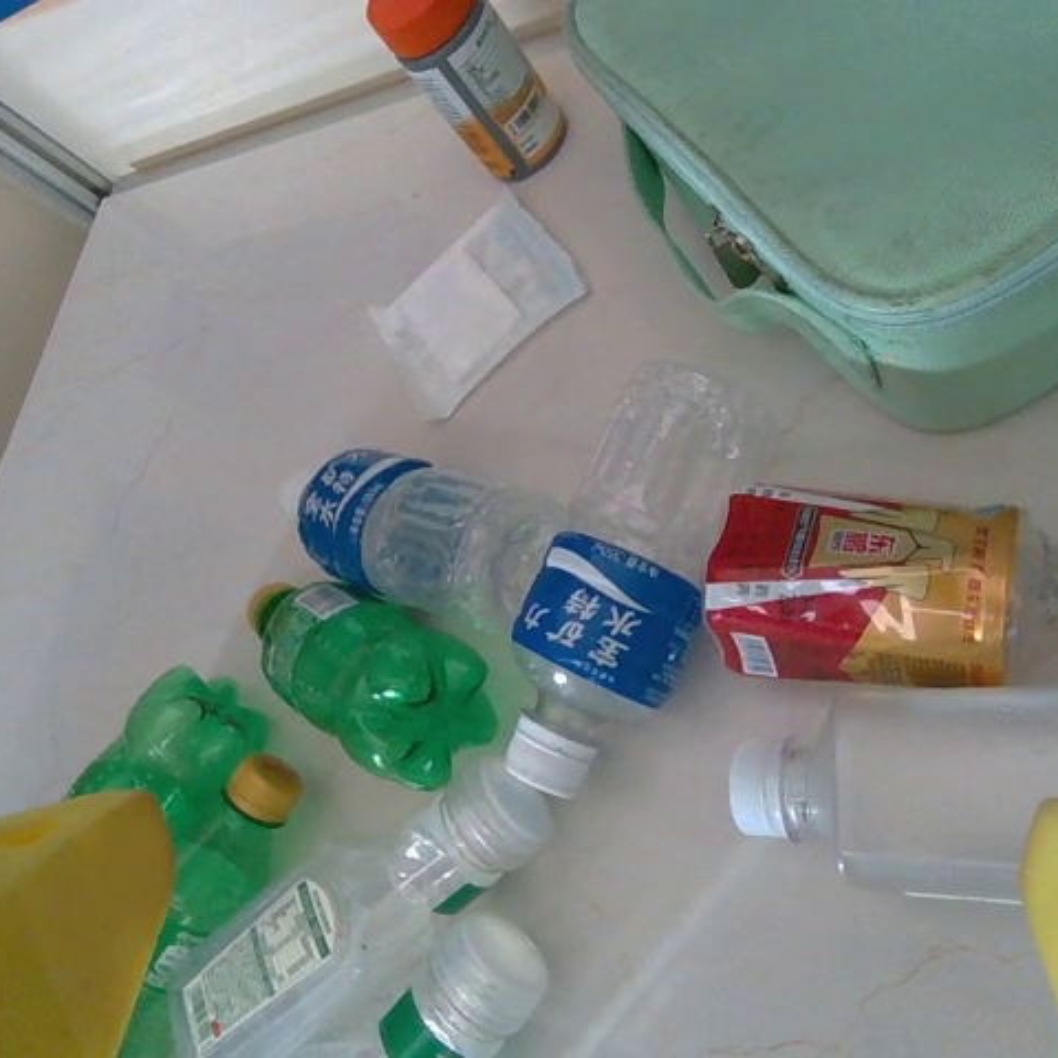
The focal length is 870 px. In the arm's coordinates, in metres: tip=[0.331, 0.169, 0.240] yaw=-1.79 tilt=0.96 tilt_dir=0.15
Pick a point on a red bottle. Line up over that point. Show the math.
Red bottle: pixel (865, 587)
Where the gripper would land: (885, 874)
Error right in the image ≈ 0.005 m, after correcting for the viewing angle (in raw pixels, the point is left of the landing spot)
Error up in the image ≈ 0.079 m
Image right, in the arm's axes = (cos(yaw), sin(yaw)) = (cos(-1.79), sin(-1.79)) = (-0.217, -0.976)
Image up, in the arm's axes = (-sin(yaw), cos(yaw)) = (0.976, -0.217)
Move = error right * image right + error up * image up = 0.005 * (-0.217, -0.976) + 0.079 * (0.976, -0.217) = (0.076, -0.022) m
Goal = tip + move = (0.331, 0.169) + (0.076, -0.022) = (0.407, 0.147) m
Length of the move = sqrt(0.076^2 + (-0.022)^2) = 0.079 m
Lined up before the move (within 0.02 m)? 0.079 >= 0.02, so no
